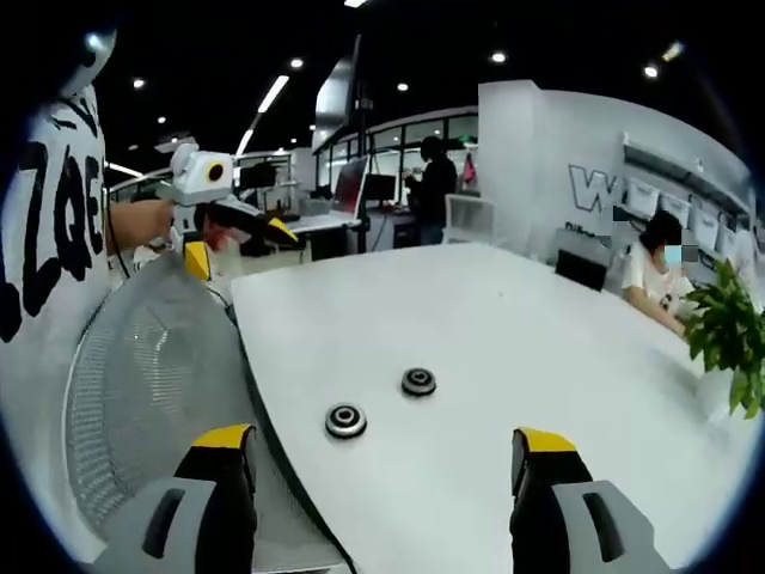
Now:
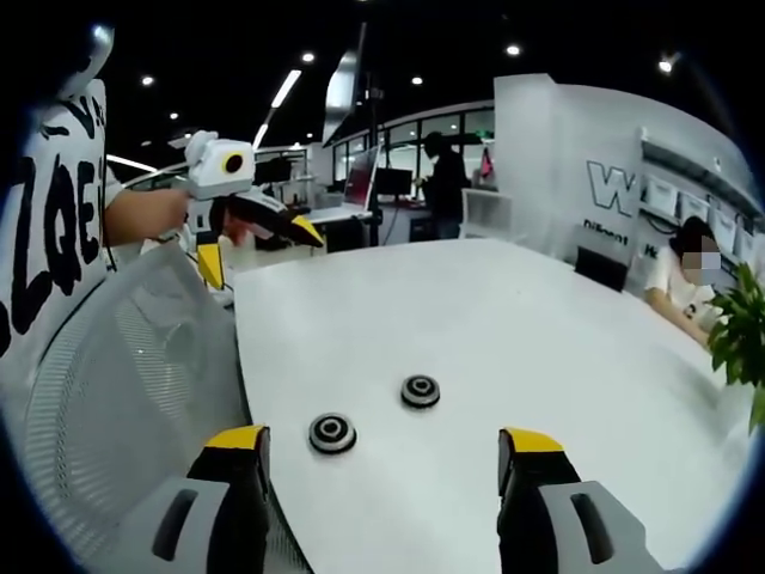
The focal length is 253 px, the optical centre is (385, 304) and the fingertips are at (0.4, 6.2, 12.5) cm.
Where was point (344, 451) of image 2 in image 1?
[357, 436]
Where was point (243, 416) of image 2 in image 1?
[250, 407]
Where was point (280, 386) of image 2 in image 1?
[290, 379]
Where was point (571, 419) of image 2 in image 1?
[557, 407]
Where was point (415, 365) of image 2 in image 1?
[412, 359]
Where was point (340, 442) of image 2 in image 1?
[353, 427]
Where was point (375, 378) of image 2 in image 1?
[377, 372]
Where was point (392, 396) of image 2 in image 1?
[394, 386]
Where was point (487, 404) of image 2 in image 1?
[482, 395]
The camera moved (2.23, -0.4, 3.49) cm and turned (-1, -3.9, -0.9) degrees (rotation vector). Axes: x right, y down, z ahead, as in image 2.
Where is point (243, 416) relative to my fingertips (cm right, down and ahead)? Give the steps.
Same point in image 1: (250, 407)
Lens distortion: too large to triangulate
Depth: about 23.9 cm
Right of the camera: about -16.4 cm
Down from the camera: about 13.0 cm
Offset = (right, down, depth) - fingertips = (-16.4, 13.0, 23.9) - (0.4, 6.2, 12.5) = (-16.8, 6.8, 11.4) cm
Is that point where the fingertips would close? no
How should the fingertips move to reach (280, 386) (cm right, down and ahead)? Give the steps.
Same point in image 1: (290, 379)
Lens distortion: too large to triangulate
Depth: about 27.2 cm
Right of the camera: about -12.5 cm
Down from the camera: about 9.8 cm
Offset = (right, down, depth) - fingertips = (-12.5, 9.8, 27.2) - (0.4, 6.2, 12.5) = (-12.9, 3.6, 14.7) cm
Is that point where the fingertips would close? no
